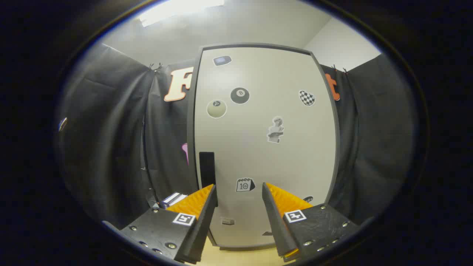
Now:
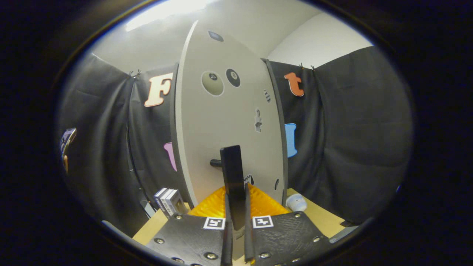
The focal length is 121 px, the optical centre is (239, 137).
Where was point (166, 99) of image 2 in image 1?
[187, 95]
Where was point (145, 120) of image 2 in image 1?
[163, 116]
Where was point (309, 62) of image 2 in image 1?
[341, 64]
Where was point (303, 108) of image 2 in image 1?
[340, 114]
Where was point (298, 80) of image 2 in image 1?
[334, 83]
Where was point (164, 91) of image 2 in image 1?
[187, 86]
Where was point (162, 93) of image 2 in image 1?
[184, 87]
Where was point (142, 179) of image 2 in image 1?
[154, 179]
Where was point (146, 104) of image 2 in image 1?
[166, 98]
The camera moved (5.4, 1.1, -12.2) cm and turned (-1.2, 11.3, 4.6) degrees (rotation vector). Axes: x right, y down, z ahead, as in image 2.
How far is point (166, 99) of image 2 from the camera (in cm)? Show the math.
Same point in image 1: (187, 95)
Lens distortion: too large to triangulate
Depth: about 73.2 cm
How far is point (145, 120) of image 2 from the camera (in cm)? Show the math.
Same point in image 1: (163, 116)
Lens distortion: too large to triangulate
Depth: about 69.3 cm
